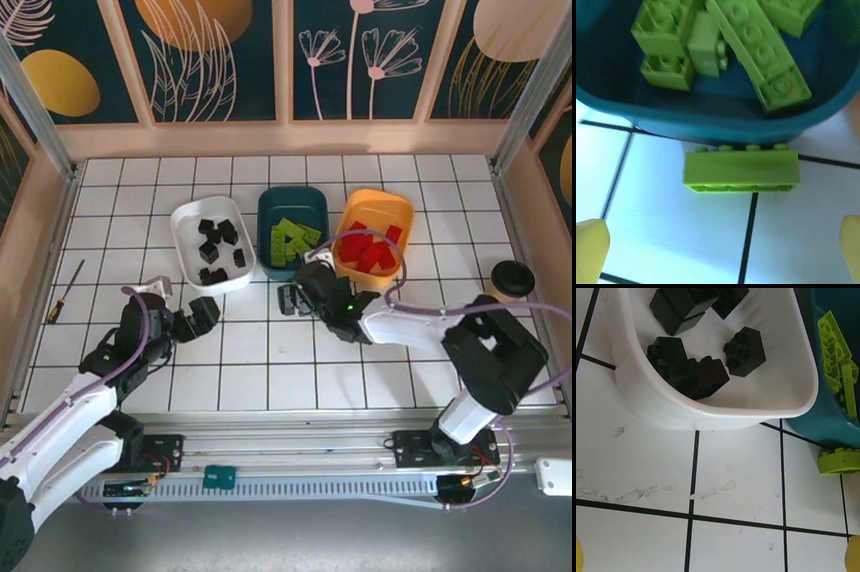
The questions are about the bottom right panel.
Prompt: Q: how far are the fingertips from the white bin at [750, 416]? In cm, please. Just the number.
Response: 9.7

